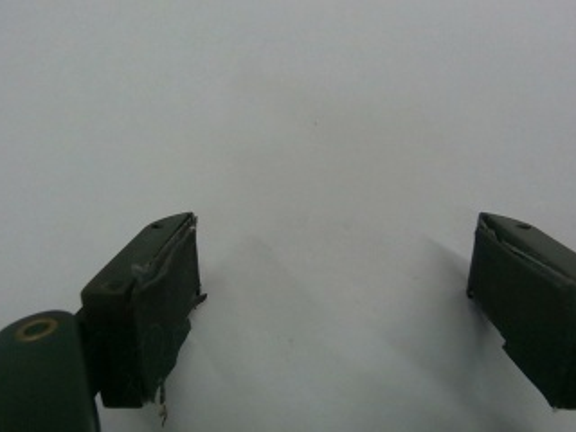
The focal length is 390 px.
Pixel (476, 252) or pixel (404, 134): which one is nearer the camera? pixel (476, 252)
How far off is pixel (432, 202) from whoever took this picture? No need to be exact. 12 centimetres
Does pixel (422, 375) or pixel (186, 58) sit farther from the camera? pixel (186, 58)
